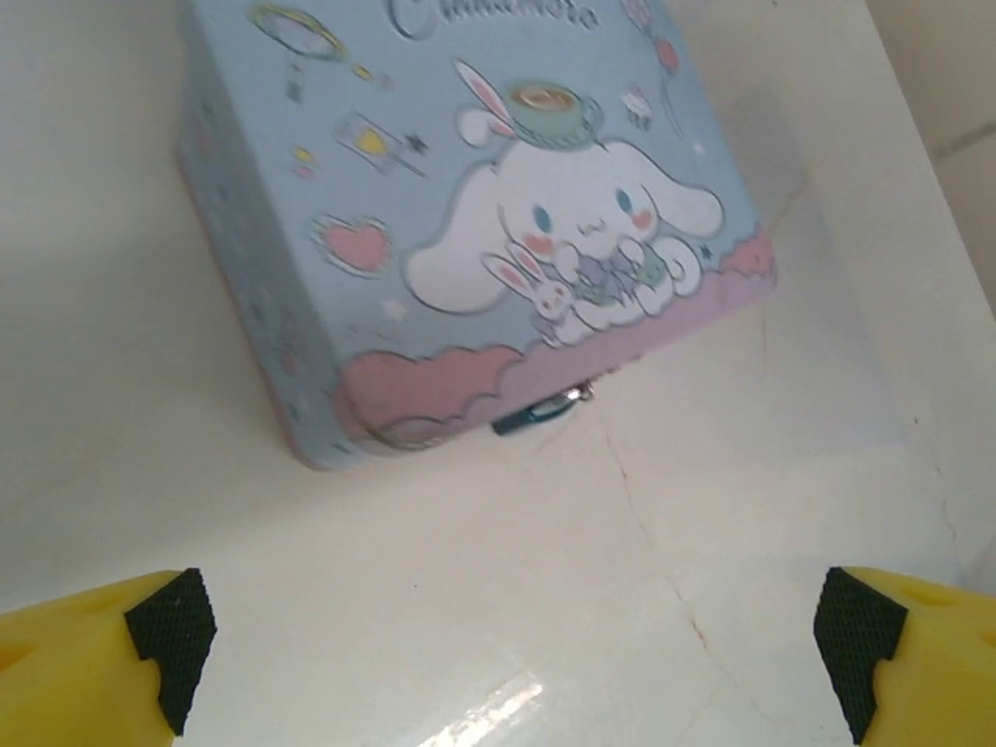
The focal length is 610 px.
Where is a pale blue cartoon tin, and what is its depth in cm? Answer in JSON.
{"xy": [469, 203], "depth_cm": 16.1}
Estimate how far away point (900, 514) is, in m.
0.364
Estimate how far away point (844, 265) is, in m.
0.400
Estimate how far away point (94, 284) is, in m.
0.178
